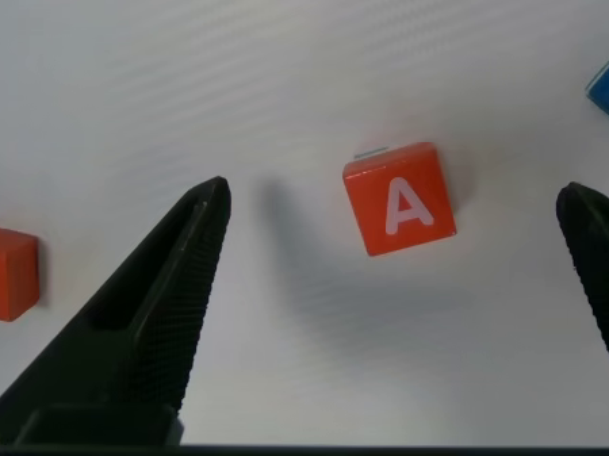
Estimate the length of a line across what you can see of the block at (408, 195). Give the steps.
Real span: about 2.9 cm
Endpoints: (354, 210), (445, 186)
Span in the image = sqrt((445 - 354)^2 + (210 - 186)^2) = 94 px
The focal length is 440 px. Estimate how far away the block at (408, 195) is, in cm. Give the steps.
Depth = focal length * real span / span in the image = 440 * 2.9 / 94 = 13.6 cm
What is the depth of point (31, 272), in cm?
16.2
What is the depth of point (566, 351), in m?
0.170
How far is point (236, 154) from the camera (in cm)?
14.8
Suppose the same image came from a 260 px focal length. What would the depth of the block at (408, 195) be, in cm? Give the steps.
Depth = focal length * real span / span in the image = 260 * 2.9 / 94 = 8.0 cm
